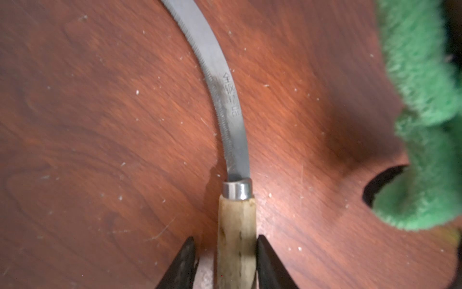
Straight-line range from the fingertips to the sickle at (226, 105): 7.3 centimetres.
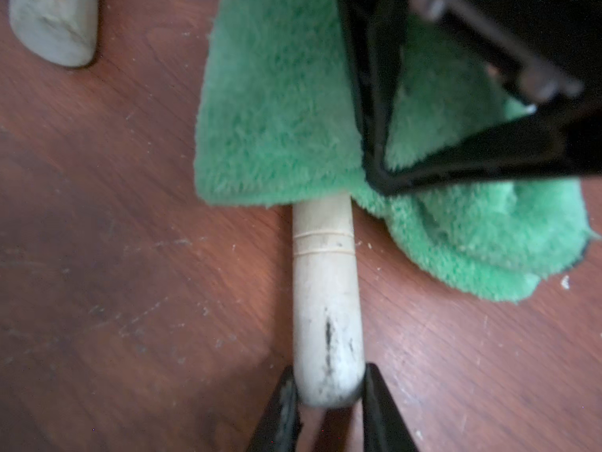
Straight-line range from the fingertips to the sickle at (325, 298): 2.8 centimetres.
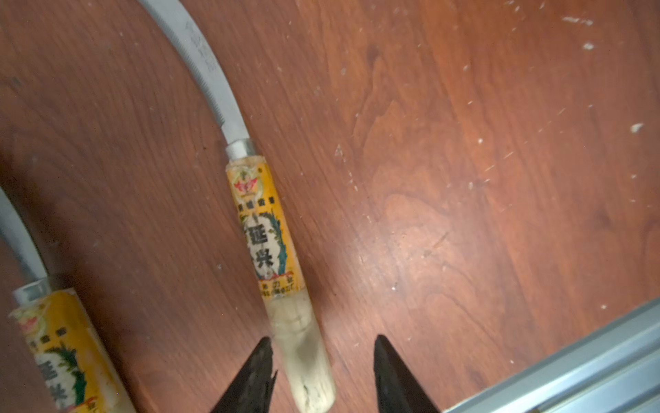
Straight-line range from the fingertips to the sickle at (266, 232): 5.3 centimetres.
